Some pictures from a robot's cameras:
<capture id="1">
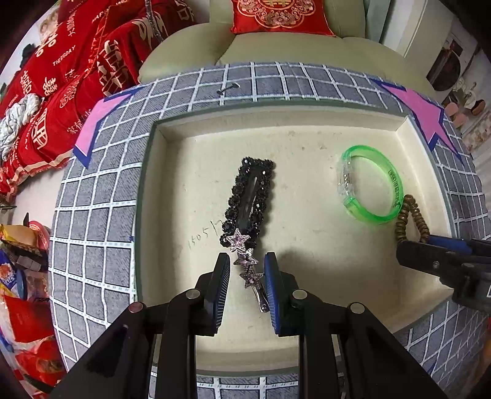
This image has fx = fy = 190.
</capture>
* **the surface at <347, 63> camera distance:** 375 millimeters
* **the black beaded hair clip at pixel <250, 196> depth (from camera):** 150 millimeters
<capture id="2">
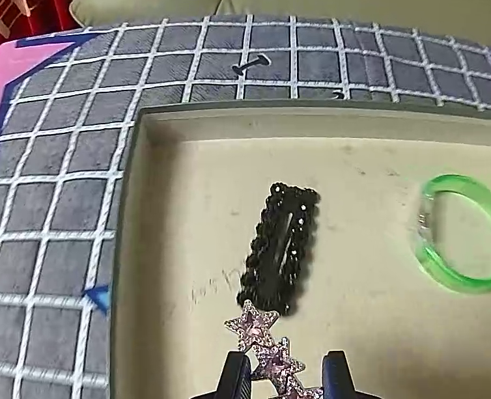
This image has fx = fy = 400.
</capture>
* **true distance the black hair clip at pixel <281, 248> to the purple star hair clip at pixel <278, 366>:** 95 millimeters
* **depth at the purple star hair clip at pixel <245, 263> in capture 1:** 134 millimeters
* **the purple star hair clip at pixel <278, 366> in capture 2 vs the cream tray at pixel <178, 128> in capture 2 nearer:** the purple star hair clip
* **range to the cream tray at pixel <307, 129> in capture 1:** 179 millimeters
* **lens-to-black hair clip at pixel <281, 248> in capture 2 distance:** 217 millimeters
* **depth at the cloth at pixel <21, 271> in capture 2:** 225 millimeters
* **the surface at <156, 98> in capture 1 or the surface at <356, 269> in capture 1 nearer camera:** the surface at <356, 269> in capture 1
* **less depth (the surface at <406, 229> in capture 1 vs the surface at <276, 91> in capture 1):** the surface at <406, 229> in capture 1
